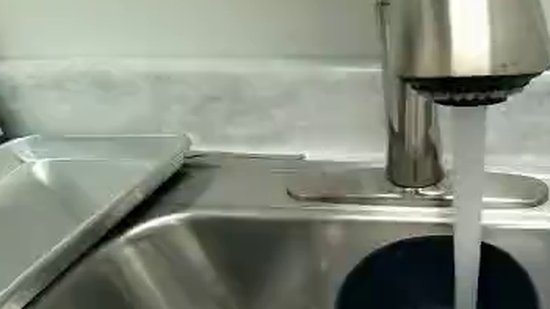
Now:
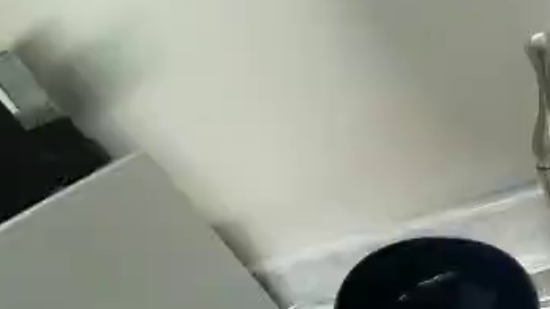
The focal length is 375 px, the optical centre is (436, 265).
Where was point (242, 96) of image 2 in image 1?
out of view
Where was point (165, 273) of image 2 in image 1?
out of view
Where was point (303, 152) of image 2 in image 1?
out of view
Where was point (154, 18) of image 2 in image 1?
out of view
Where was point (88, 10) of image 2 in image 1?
out of view
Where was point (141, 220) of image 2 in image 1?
out of view
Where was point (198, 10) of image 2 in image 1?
out of view
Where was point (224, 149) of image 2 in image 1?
out of view
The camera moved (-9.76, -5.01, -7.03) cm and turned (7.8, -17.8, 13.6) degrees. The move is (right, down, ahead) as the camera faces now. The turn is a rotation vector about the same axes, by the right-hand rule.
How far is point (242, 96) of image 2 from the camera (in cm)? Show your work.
In image 1: out of view, so can't triangulate
Estimated depth ≈ 48.6 cm
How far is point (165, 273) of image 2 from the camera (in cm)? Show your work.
In image 1: out of view, so can't triangulate
Estimated depth ≈ 46.4 cm
